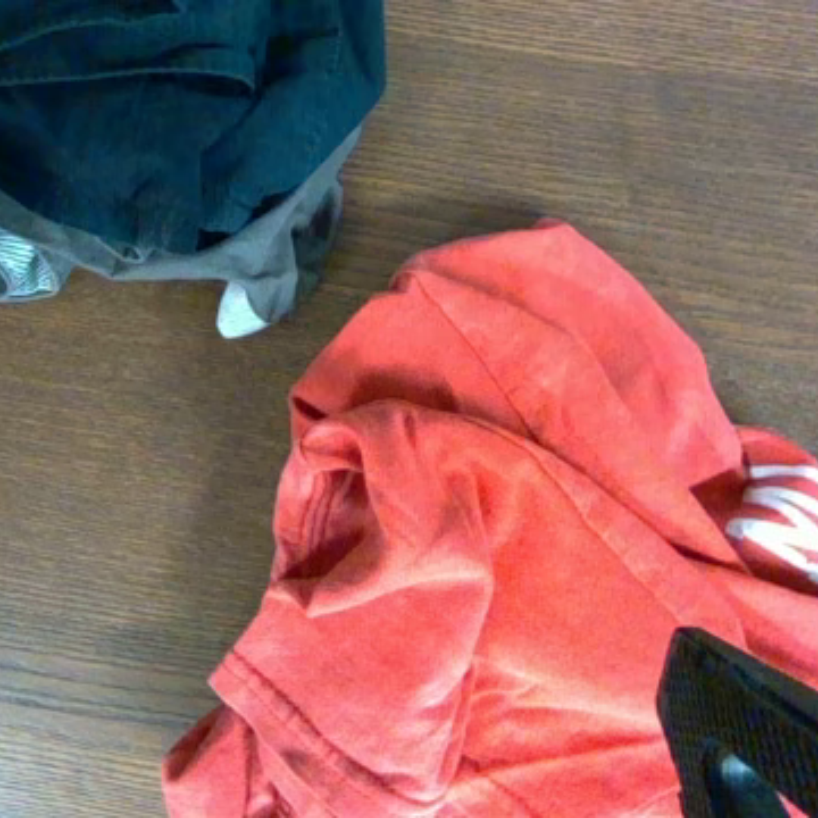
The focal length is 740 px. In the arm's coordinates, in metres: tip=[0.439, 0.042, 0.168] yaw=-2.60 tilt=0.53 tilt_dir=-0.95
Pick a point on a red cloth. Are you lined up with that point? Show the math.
Red cloth: at (537, 512)
Where the gripper would land: (322, 555)
Error right in the picture ≈ 0.065 m
Error up in the picture ≈ 0.013 m
Picture right, in the arm's axes = (cos(yaw), sin(yaw)) = (cos(-2.60), sin(-2.60)) = (-0.857, -0.516)
Picture up, in the arm's axes = (-sin(yaw), cos(yaw)) = (0.516, -0.857)
Move = error right · picture right + error up · picture up = 0.065 · (-0.857, -0.516) + 0.013 · (0.516, -0.857) = (-0.049, -0.045) m
New position = tip + move = (0.439, 0.042) + (-0.049, -0.045) = (0.390, -0.003) m
Length of the move = √((-0.049)² + (-0.045)²) = 0.067 m
Lined up (within 0.02 m)? 0.067 ≥ 0.02, so no
